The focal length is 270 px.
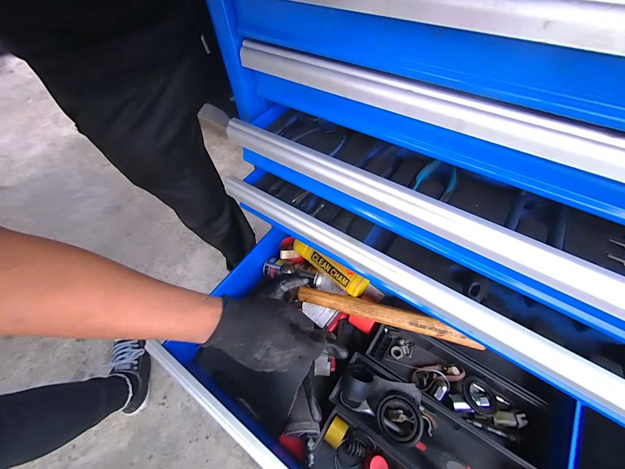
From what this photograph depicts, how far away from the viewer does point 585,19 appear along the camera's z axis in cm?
16.0

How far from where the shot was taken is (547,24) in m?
0.17

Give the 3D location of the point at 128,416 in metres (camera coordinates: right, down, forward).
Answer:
(-0.555, 0.546, 0.797)

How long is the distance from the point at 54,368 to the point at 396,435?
111.4 centimetres

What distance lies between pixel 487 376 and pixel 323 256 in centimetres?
34.9

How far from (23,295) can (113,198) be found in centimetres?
128.8

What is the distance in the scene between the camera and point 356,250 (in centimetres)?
34.1

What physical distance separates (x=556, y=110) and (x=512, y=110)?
0.03 m

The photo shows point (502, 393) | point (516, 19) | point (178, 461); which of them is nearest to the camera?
point (516, 19)

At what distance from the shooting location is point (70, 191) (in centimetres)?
140.2

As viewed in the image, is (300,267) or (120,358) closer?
(300,267)

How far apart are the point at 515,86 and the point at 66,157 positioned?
2.03 meters

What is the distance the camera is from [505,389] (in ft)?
1.45

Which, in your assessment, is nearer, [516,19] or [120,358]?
[516,19]

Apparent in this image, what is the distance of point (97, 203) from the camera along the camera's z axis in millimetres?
1390

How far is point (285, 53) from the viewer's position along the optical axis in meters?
0.31

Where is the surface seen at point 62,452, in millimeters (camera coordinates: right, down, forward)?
(-714, 624, 758)

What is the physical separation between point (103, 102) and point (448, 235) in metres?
0.51

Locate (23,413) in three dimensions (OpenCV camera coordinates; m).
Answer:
(-0.539, 0.333, 0.494)

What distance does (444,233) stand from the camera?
27.4 cm

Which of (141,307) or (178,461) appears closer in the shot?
(141,307)

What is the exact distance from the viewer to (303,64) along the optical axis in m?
0.31

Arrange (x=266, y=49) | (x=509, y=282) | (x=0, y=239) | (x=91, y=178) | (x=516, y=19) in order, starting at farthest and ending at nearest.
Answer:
(x=91, y=178) → (x=266, y=49) → (x=509, y=282) → (x=0, y=239) → (x=516, y=19)
